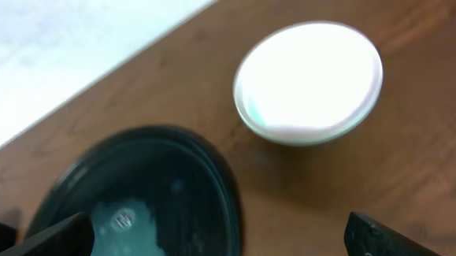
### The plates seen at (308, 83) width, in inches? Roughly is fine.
about 7 inches

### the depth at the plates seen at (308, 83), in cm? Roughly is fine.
about 35 centimeters

